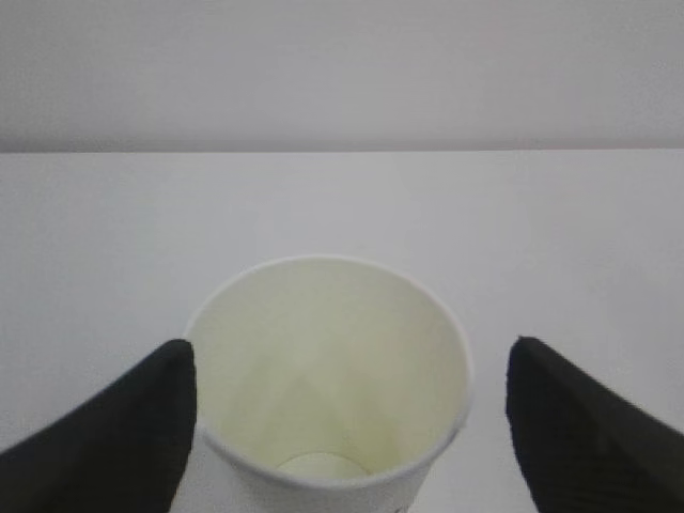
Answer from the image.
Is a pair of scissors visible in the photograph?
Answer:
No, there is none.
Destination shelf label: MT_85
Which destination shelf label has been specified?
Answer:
MT_85
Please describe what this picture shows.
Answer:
A white, cup-like container with nothing visible inside stands on a plain pale surface between two dark gripper fingers.
How much distance separates the camera from the upright paper cup @ <330, 373>, in cm? A rough figure will do. Number only.
Answer:
23
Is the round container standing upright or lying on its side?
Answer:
The container is standing upright.
